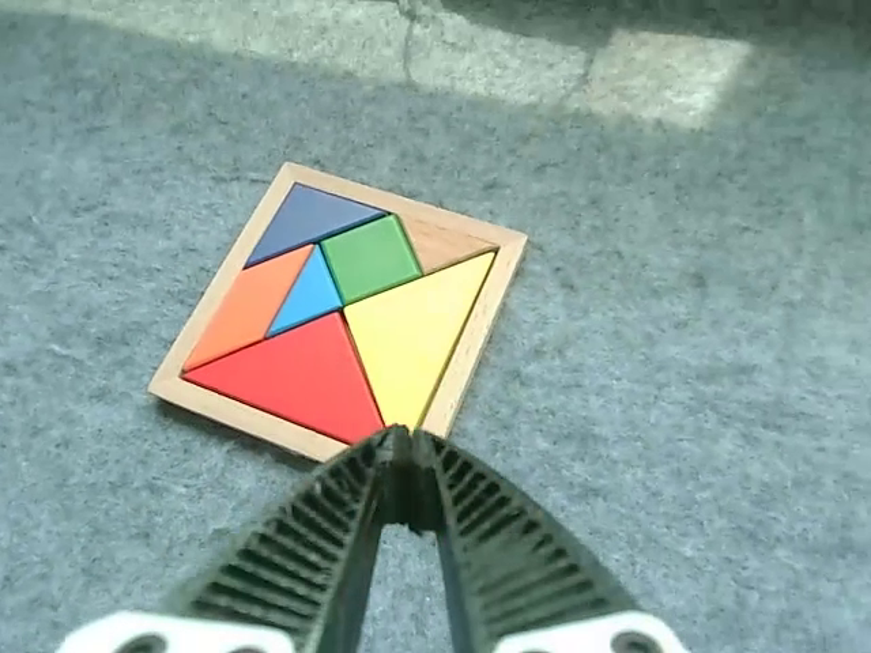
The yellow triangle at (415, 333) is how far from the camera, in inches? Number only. 9.8
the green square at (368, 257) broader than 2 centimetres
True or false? true
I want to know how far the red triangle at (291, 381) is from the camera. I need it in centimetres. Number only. 24.5
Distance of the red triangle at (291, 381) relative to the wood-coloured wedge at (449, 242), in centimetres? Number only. 8.9
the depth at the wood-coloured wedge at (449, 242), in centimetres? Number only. 26.7
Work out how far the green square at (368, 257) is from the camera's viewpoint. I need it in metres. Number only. 0.265
